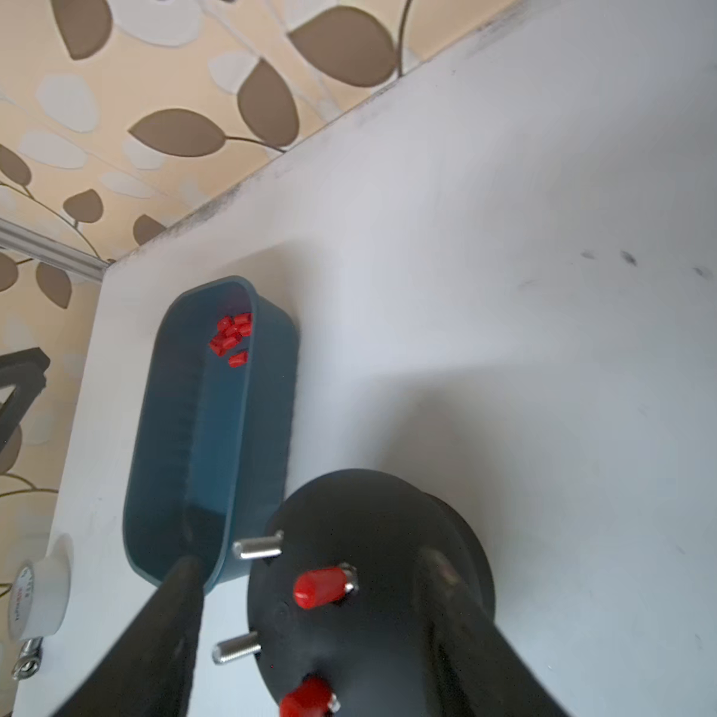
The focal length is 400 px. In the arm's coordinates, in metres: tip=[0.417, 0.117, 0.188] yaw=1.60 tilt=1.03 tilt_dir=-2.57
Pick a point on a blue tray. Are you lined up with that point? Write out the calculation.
Blue tray: at (211, 446)
Spot straight below the gripper: (520, 544)
Gap right in the image: about -0.292 m
Gap up in the image: about 0.077 m
Image right, in the arm's axes = (cos(yaw), sin(yaw)) = (cos(1.60), sin(1.60)) = (-0.029, 1.000)
Image up, in the arm's axes = (-sin(yaw), cos(yaw)) = (-1.000, -0.029)
Move = gap right * image right + gap up * image up = -0.292 * (-0.029, 1.000) + 0.077 * (-1.000, -0.029) = (-0.069, -0.294) m
Target = tip + move = (0.417, 0.117) + (-0.069, -0.294) = (0.348, -0.177) m
Distance to move = sqrt((-0.069)^2 + (-0.294)^2) = 0.302 m
Lined up (within 0.02 m)? 0.302 >= 0.02, so no
